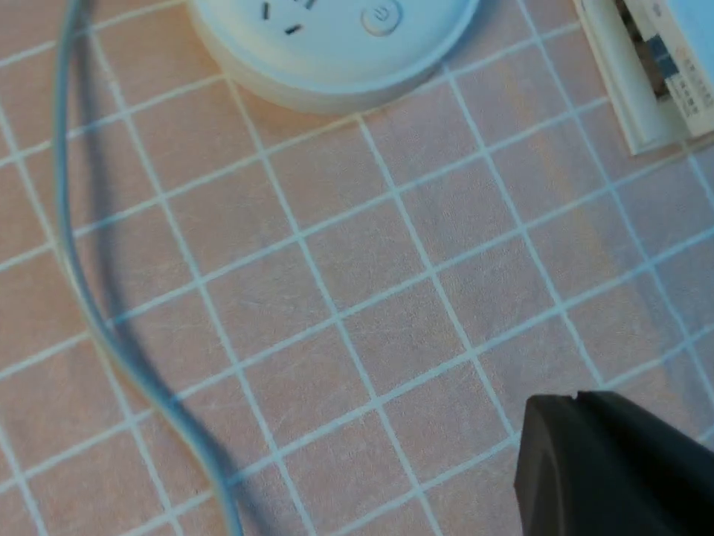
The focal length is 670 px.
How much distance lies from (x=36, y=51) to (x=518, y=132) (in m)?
0.211

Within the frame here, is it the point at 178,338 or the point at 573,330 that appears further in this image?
the point at 573,330

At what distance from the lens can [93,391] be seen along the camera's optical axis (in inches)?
10.35

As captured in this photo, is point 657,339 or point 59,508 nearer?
point 59,508

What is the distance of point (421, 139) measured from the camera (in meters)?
0.303

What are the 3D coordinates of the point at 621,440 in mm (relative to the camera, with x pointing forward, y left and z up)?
(102, -39, -26)

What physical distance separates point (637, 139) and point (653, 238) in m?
0.046

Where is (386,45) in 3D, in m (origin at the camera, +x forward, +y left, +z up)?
(0.275, -0.012, 0.090)

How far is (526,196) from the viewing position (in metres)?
0.308

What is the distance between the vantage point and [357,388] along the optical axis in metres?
0.284

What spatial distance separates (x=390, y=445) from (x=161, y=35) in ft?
0.655

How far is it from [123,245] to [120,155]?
3.8cm

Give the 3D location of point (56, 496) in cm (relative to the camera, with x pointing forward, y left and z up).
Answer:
(25.6, 11.7, -8.9)

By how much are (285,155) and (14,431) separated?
0.156m

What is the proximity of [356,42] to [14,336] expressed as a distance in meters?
0.180

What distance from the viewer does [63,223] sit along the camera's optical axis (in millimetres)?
267

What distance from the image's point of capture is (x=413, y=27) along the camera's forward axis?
0.281 meters

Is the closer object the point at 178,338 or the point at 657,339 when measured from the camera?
the point at 178,338

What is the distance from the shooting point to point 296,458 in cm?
27.6

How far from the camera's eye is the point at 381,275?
0.291 m

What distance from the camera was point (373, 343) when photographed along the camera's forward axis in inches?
11.30
